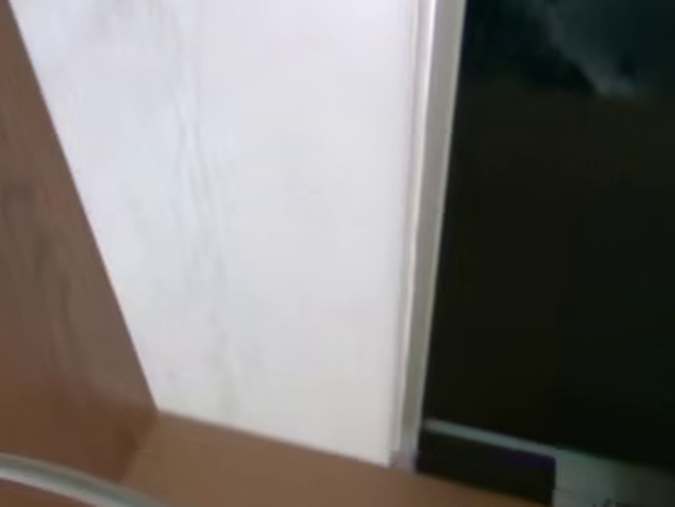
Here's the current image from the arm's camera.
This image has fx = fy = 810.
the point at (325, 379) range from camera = 100.5 centimeters
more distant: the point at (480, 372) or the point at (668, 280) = the point at (480, 372)
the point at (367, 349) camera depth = 93.4 centimeters
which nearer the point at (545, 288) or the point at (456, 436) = the point at (545, 288)
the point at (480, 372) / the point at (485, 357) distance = 3.5 centimeters
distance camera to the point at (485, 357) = 104.3 centimeters
